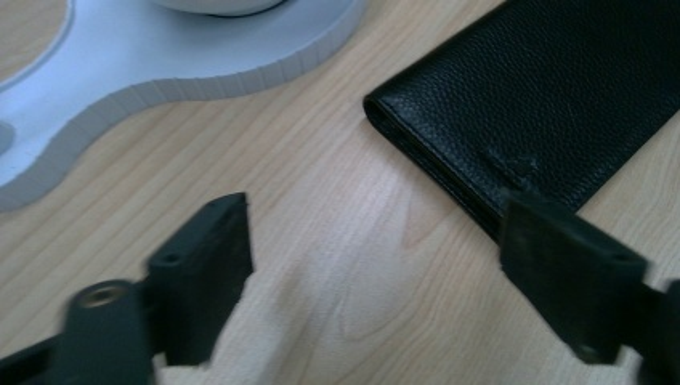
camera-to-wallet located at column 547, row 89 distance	15.2cm
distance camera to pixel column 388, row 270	13.7cm
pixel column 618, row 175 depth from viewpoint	15.1cm
